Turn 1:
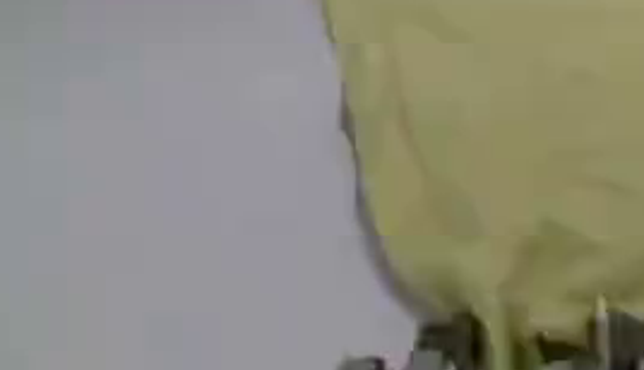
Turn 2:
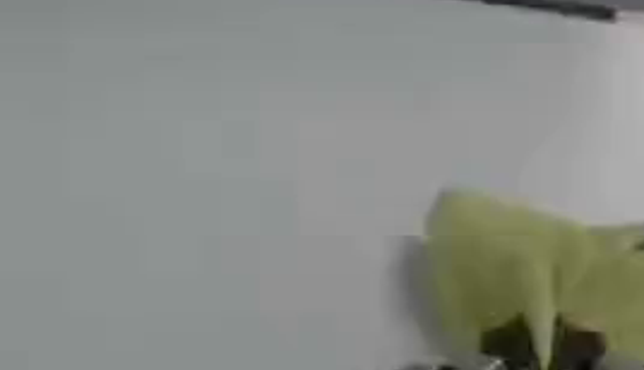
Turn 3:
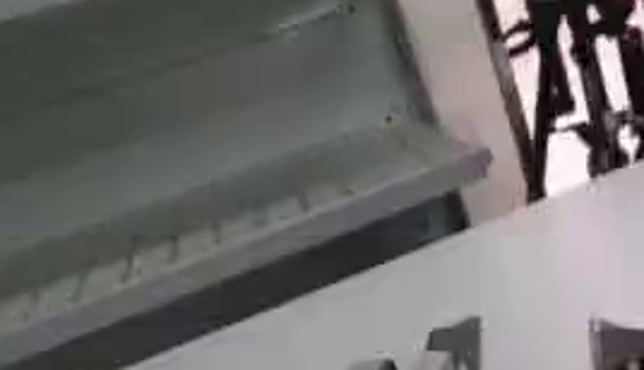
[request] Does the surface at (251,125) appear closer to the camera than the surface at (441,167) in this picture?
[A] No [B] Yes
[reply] A
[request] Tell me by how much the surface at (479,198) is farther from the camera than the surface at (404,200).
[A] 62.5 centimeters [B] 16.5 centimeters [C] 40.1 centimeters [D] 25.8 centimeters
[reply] C
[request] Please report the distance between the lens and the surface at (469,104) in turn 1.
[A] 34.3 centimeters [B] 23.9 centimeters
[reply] A
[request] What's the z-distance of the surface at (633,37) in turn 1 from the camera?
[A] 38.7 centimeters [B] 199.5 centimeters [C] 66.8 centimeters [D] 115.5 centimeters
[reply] A
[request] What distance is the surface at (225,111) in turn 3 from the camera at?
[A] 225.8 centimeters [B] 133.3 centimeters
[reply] B
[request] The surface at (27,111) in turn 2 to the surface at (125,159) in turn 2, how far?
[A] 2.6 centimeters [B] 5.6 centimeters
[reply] B
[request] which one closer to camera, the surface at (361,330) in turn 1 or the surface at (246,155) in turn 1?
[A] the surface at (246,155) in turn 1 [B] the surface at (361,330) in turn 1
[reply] B
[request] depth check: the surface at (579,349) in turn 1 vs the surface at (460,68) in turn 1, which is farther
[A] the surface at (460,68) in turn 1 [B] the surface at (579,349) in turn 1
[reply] A
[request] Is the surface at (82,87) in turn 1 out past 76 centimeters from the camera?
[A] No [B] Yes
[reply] A
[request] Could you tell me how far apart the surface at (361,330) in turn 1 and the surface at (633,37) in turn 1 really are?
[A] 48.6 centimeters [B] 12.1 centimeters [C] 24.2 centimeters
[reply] C
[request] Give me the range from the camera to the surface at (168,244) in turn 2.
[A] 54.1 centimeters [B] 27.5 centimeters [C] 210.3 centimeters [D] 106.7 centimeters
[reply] B
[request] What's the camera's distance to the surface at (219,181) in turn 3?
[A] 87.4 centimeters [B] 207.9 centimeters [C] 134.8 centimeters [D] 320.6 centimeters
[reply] C
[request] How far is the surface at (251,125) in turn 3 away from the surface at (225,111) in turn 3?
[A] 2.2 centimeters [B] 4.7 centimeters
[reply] B
